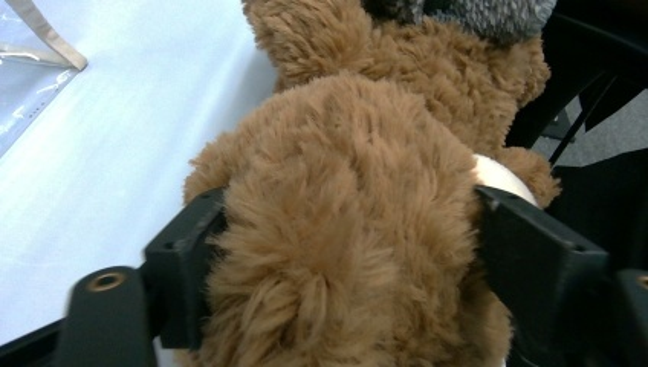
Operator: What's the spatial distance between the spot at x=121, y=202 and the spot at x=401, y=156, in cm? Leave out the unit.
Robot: 17.4
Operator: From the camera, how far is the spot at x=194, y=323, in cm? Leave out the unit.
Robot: 7.0
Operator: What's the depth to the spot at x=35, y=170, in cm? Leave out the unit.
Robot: 19.4
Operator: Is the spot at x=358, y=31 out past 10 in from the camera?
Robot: No.
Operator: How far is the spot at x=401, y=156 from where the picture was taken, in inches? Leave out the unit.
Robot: 3.4
